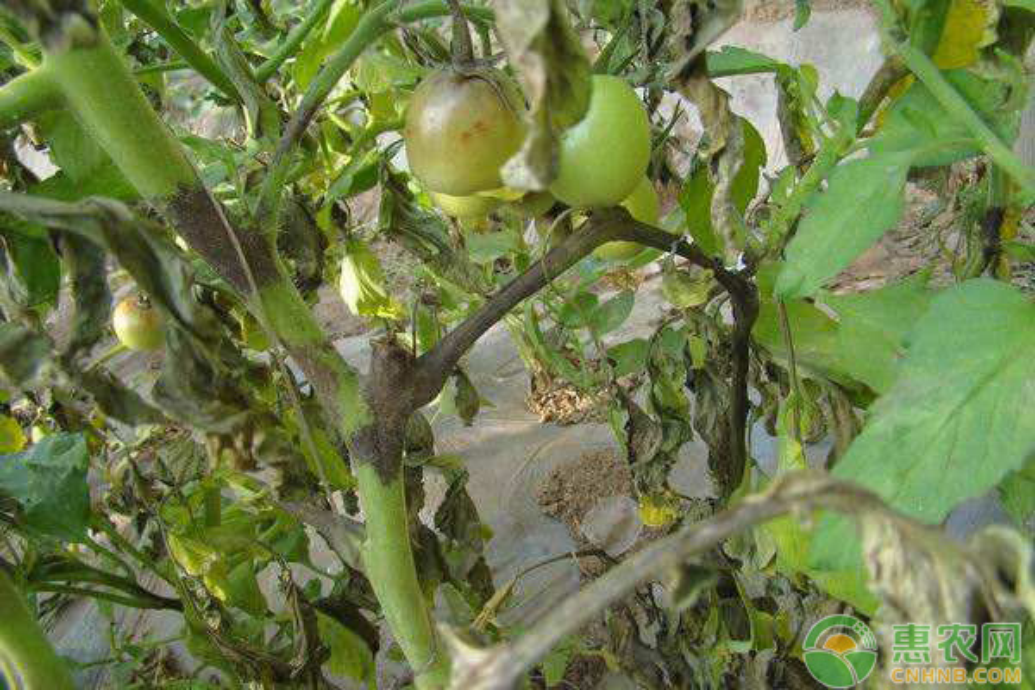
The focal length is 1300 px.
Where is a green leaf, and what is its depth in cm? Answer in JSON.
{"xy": [844, 221], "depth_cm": 48.2}
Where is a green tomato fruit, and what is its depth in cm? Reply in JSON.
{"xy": [604, 147], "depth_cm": 51.4}
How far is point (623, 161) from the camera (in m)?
0.517
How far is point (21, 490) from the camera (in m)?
0.620
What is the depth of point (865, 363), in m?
0.582
